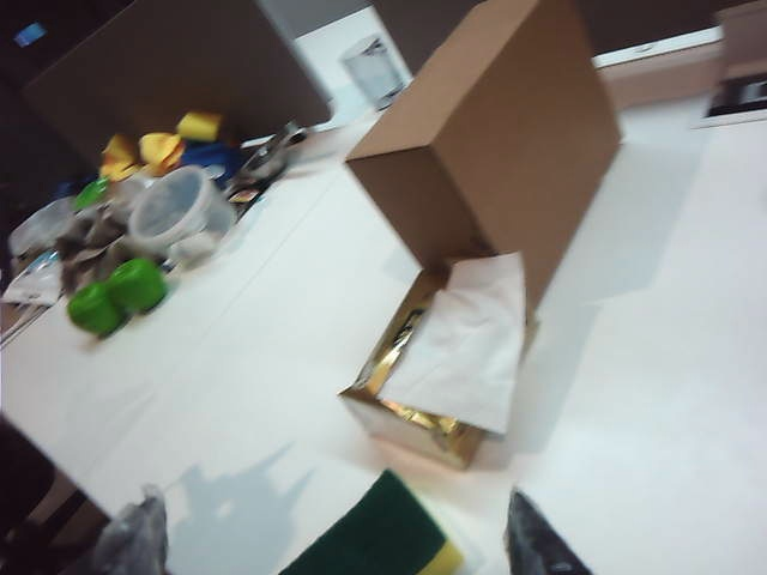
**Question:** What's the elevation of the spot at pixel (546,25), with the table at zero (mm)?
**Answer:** Approximately 154 millimetres

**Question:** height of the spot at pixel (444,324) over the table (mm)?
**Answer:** Approximately 62 millimetres

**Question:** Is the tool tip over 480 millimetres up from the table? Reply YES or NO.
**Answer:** NO

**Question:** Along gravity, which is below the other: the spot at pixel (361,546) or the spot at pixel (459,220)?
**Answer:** The spot at pixel (361,546)

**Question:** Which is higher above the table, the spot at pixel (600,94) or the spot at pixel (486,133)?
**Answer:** The spot at pixel (486,133)

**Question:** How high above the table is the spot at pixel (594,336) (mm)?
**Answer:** Approximately 0 millimetres

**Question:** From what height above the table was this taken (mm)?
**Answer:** Approximately 320 millimetres

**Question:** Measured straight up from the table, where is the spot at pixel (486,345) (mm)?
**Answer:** Approximately 54 millimetres

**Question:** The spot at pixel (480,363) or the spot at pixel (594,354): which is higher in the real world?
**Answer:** The spot at pixel (480,363)

